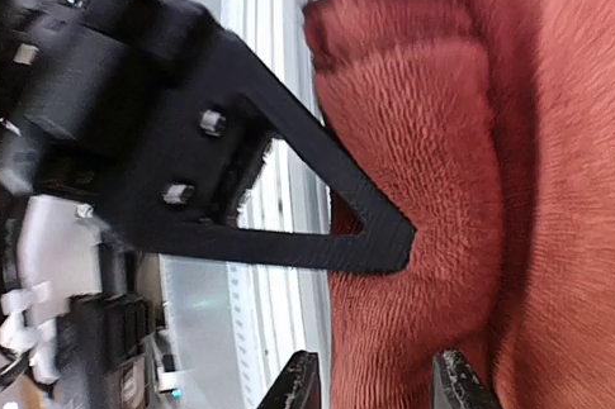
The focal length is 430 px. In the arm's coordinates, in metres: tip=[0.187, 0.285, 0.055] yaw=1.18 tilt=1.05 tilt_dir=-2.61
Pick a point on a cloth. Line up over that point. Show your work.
Cloth: pixel (558, 104)
Spot straight below the gripper: (400, 359)
Offset right in the picture ≈ 0.025 m
Offset up in the picture ≈ 0.062 m
Picture right, in the arm's axes = (cos(yaw), sin(yaw)) = (cos(1.18), sin(1.18)) = (0.381, 0.925)
Picture up, in the arm's axes = (-sin(yaw), cos(yaw)) = (-0.925, 0.381)
Move = offset right × picture right + offset up × picture up = 0.025 × (0.381, 0.925) + 0.062 × (-0.925, 0.381) = (-0.048, 0.047) m
Goal = tip + move = (0.187, 0.285) + (-0.048, 0.047) = (0.139, 0.332) m
Length of the move = √((-0.048)² + 0.047²) = 0.067 m
Lined up already (within 0.02 m)? 0.067 ≥ 0.02, so no
